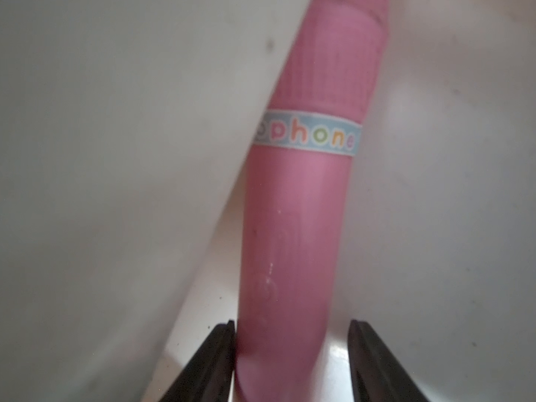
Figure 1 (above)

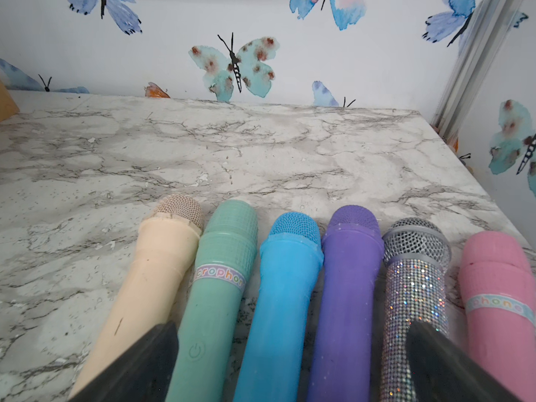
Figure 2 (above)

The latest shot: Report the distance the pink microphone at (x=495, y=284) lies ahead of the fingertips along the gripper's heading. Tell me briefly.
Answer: Approximately 0.068 metres.
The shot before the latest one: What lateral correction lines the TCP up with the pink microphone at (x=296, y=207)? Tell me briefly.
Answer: 0.003 metres to the right to line up with the pink microphone at (x=296, y=207).
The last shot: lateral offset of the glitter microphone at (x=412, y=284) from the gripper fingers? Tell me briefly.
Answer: Roughly 0.086 metres to the right for the glitter microphone at (x=412, y=284).
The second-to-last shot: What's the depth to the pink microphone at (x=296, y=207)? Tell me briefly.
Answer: That's 0.072 metres.
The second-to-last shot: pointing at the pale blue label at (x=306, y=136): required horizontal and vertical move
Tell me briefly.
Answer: You'd go 0.005 metres to the right and 0.071 metres up.
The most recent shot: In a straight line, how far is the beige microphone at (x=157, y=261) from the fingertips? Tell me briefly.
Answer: roughly 0.116 metres
